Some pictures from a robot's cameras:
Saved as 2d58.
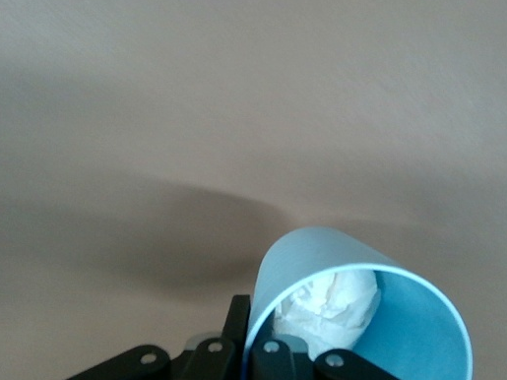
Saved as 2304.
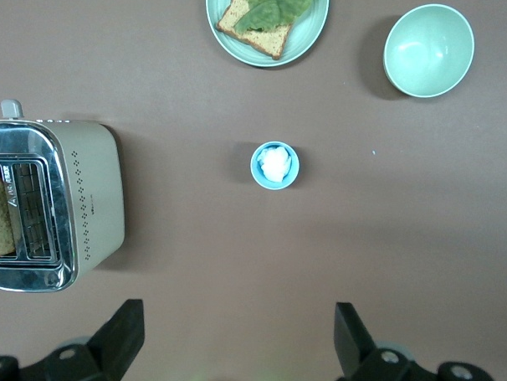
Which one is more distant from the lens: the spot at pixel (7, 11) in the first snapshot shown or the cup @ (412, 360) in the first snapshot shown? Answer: The spot at pixel (7, 11) in the first snapshot shown.
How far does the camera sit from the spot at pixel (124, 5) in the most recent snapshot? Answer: 56.4 cm.
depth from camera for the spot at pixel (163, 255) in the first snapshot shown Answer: 24.3 cm.
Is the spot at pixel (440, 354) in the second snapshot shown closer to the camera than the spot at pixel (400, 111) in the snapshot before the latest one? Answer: No.
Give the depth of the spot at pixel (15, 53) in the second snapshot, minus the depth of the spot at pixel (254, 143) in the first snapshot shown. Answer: 36.3 cm.
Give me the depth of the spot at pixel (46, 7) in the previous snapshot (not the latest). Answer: 20.8 cm.
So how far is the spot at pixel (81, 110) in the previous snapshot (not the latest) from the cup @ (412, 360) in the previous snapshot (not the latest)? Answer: 21.2 cm.
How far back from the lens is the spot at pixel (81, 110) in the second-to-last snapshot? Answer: 22.0 cm.
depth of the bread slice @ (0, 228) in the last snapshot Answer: 45.3 cm.
